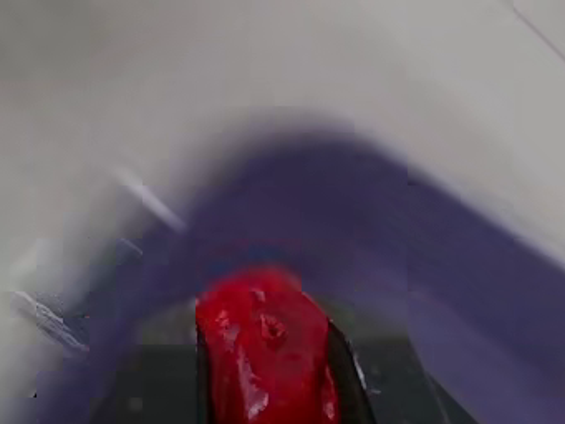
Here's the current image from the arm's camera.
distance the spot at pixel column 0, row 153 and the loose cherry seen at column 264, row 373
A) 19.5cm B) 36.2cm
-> A)
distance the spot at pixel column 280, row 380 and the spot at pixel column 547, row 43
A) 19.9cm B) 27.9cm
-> B)
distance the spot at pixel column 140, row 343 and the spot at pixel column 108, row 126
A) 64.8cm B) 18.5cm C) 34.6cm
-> B)
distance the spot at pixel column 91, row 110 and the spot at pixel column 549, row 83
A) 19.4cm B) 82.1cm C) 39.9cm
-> A)
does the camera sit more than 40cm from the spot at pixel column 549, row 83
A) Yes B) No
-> B)
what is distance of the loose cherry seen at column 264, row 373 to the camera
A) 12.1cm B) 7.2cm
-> B)
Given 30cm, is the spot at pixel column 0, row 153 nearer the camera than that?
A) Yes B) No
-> A)
